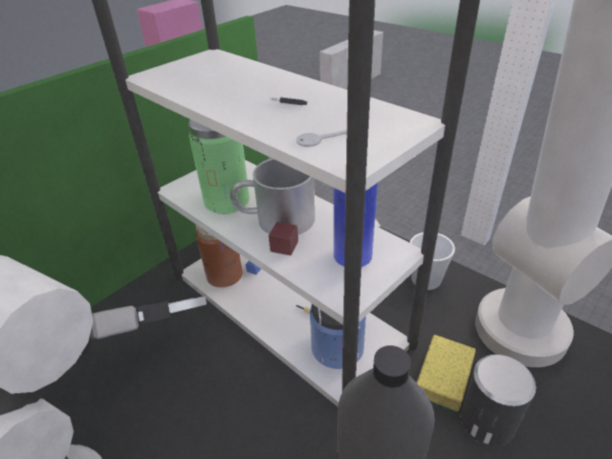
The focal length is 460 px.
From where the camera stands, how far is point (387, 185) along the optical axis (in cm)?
277.0

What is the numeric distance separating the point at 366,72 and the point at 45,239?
0.695m

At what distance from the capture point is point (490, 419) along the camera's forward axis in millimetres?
589

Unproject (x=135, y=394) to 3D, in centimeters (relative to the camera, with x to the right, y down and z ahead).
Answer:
(-26.3, 25.4, 71.0)

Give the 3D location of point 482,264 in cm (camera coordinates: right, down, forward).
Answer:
(84.5, 16.7, 220.8)

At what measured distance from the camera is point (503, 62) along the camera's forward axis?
1.811 metres

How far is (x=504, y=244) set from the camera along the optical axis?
66.4 cm

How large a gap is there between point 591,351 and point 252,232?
571mm

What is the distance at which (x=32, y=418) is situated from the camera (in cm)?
44.0

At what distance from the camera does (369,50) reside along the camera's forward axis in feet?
1.111

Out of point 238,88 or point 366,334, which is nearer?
point 238,88

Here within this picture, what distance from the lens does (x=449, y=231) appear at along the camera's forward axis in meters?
2.406

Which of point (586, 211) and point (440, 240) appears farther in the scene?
point (440, 240)

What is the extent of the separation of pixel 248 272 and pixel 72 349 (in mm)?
448

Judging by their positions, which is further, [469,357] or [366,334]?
[366,334]

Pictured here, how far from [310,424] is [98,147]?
585mm

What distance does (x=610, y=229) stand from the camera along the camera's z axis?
2.369m

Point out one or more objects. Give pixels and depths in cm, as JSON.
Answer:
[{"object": "sponge", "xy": [446, 373], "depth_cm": 67.9}, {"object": "mug", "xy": [279, 201], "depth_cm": 62.8}, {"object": "block", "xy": [283, 238], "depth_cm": 61.8}, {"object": "jar", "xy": [218, 167], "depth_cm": 65.8}]
